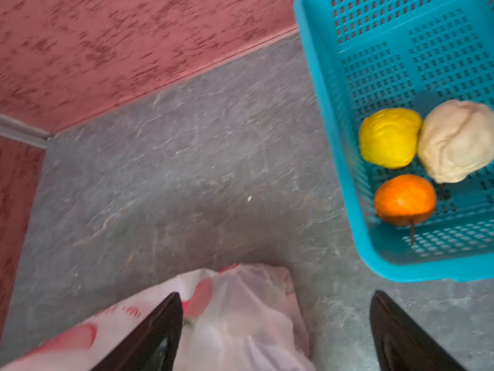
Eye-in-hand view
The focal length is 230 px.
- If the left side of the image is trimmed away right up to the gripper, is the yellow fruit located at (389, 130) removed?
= no
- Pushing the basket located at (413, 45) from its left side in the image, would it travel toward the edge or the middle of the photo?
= the edge
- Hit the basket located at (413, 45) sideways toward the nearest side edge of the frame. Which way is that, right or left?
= right
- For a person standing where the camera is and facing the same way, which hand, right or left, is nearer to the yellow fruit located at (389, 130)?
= right
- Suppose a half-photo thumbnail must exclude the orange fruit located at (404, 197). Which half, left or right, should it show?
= left
